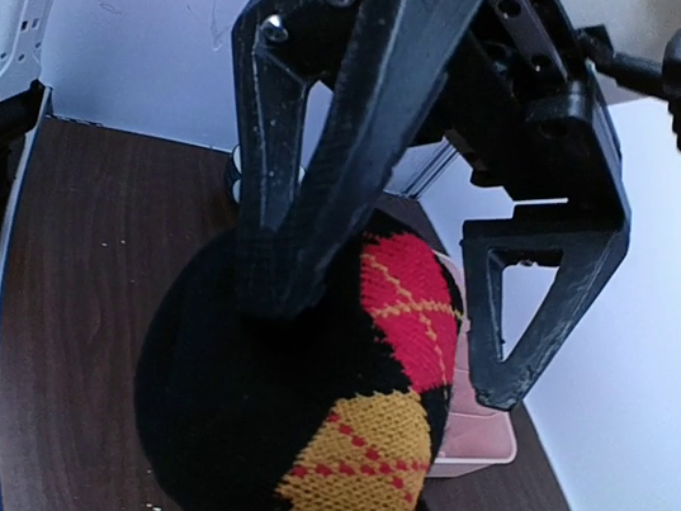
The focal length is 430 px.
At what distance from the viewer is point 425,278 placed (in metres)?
0.089

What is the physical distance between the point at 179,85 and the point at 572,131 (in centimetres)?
59.5

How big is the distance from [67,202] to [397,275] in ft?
1.486

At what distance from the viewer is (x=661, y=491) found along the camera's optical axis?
44.7 centimetres

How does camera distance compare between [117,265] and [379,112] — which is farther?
[117,265]

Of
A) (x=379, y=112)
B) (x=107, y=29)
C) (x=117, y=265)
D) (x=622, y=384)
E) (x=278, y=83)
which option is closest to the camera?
(x=379, y=112)

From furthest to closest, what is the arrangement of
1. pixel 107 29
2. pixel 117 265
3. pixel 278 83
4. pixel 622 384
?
1. pixel 622 384
2. pixel 107 29
3. pixel 117 265
4. pixel 278 83

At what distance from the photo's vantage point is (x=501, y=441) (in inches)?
17.22

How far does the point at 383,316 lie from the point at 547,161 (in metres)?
0.082

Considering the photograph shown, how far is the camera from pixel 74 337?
330mm

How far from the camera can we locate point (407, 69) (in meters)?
0.063

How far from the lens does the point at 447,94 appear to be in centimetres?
11.9

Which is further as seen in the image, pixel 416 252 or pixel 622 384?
pixel 622 384

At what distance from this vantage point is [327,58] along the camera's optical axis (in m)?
0.092

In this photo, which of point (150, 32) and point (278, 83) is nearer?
point (278, 83)

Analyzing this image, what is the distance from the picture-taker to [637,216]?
0.555 m

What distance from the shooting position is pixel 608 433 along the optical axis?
0.538m

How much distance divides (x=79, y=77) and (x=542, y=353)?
0.635 meters

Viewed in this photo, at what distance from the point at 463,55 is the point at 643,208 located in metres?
0.622

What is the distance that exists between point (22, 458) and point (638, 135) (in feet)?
2.832

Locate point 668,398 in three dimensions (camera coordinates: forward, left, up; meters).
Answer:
(0.475, -0.478, -0.208)

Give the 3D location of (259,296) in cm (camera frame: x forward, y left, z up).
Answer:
(7.1, 1.3, -0.7)

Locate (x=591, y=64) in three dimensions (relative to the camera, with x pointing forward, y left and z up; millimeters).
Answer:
(104, -74, 57)
